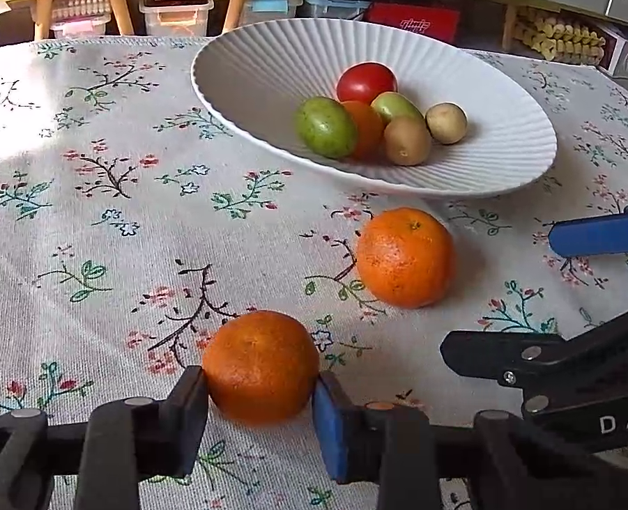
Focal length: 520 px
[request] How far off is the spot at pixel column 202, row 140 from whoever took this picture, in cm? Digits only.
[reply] 29.1
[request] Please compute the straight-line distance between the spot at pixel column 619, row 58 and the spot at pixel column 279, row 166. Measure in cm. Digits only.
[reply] 182.3
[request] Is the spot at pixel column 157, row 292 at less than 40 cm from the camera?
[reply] yes
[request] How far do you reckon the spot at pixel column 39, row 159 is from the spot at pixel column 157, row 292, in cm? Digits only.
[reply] 12.7
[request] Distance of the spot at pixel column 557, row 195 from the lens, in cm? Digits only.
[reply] 31.1
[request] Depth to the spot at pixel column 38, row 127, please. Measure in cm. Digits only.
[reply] 28.1
